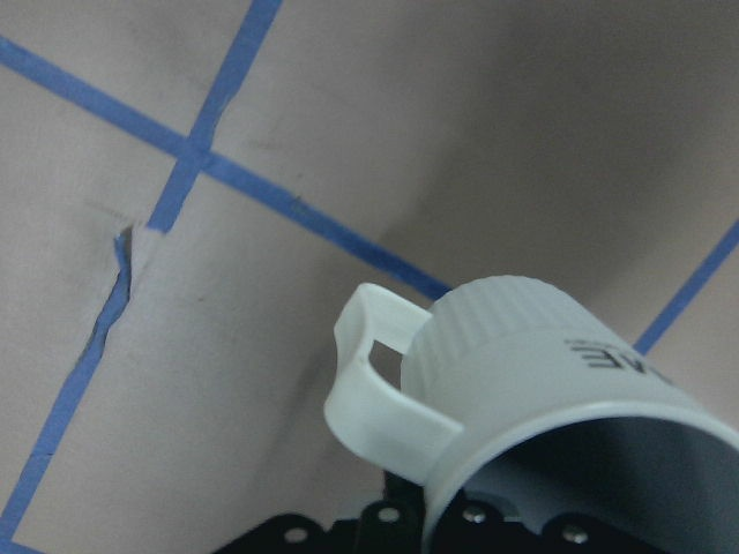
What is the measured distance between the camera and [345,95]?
0.733 feet

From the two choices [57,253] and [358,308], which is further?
[57,253]

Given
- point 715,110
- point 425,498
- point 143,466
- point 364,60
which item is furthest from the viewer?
point 143,466

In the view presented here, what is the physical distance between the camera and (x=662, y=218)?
25.7 centimetres

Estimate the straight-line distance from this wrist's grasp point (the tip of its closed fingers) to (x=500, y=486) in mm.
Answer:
53

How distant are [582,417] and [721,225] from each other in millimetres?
199

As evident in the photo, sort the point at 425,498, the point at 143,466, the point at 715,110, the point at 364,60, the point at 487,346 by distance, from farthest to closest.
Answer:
the point at 143,466, the point at 715,110, the point at 364,60, the point at 487,346, the point at 425,498

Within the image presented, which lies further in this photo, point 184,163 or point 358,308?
point 184,163

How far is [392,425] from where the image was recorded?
127mm

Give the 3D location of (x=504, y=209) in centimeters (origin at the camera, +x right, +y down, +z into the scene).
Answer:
(6.1, -3.2, 24.8)

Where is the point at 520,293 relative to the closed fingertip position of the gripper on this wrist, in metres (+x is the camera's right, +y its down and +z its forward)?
(0.037, -0.053, 0.020)

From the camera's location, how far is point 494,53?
8.78 inches

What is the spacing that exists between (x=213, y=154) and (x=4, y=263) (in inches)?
4.17

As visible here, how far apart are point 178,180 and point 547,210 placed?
167 millimetres

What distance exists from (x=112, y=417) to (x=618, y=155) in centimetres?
27.3

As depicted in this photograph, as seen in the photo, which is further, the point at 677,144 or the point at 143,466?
the point at 143,466

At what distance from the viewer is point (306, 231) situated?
243 millimetres

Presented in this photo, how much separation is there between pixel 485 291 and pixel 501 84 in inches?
3.92

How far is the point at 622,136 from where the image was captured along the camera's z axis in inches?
9.48

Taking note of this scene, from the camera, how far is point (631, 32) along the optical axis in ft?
0.74

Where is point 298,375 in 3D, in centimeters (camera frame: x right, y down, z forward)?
(-3.7, 4.8, 26.8)

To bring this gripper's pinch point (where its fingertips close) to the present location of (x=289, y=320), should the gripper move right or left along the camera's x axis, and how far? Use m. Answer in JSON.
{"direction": "left", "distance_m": 0.052}

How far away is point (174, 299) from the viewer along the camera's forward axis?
249 millimetres

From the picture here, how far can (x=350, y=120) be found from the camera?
0.23m

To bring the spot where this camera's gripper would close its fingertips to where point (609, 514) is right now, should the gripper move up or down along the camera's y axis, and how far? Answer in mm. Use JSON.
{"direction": "down", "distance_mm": 19}

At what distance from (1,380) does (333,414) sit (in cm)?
20.9

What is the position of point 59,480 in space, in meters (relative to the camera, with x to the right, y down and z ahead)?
(-0.163, 0.105, 0.277)
